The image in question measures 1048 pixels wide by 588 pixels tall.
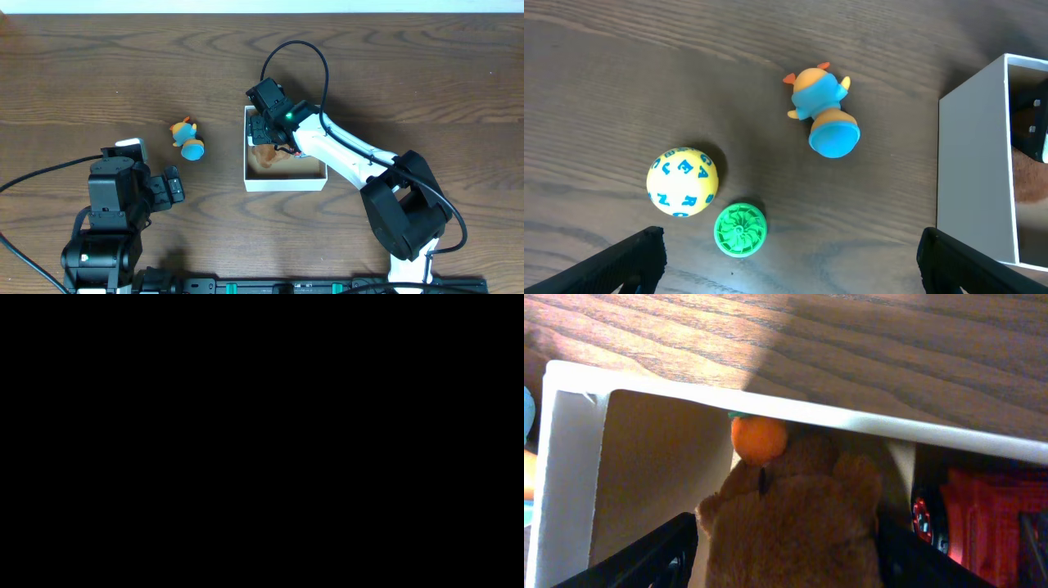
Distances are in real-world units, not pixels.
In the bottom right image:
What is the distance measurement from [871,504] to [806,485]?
2.2cm

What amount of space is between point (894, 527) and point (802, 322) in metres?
0.109

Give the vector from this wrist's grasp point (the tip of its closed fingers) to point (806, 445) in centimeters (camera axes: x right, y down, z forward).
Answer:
(0.9, -3.3, 0.1)

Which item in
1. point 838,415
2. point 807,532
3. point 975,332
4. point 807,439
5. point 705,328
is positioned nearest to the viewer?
point 838,415

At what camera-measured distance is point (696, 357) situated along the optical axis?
0.503 ft

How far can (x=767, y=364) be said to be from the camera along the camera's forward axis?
0.476 ft

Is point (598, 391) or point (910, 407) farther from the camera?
point (910, 407)

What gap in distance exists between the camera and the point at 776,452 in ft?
0.308

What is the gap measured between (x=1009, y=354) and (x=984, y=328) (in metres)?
0.017

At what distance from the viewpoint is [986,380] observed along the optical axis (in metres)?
0.125

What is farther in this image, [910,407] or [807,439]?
[910,407]

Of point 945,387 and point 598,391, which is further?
point 945,387

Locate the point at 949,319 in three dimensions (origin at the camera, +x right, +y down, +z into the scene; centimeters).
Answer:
(7.9, -5.8, 12.6)

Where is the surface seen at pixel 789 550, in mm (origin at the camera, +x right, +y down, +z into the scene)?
(2, 31, 75)

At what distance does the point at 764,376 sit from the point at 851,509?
9.2cm

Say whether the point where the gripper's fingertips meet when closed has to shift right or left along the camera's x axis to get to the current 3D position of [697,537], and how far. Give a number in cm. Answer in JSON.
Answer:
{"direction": "left", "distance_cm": 3.1}

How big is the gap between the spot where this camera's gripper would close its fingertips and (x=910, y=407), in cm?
9.0

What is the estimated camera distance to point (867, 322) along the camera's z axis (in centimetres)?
13.3

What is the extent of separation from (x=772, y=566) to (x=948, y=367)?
122 mm

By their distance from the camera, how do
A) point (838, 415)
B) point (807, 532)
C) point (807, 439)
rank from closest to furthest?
1. point (838, 415)
2. point (807, 532)
3. point (807, 439)

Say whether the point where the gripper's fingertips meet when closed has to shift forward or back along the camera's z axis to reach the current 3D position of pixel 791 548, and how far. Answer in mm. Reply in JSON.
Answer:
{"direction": "back", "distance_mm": 19}

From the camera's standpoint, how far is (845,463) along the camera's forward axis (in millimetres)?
92

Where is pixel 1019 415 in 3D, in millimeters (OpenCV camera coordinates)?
(110, -12, 123)

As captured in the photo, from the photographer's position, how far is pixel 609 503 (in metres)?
0.067

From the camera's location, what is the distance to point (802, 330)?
0.460ft

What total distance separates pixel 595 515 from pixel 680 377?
0.109 metres

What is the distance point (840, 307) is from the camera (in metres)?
0.135
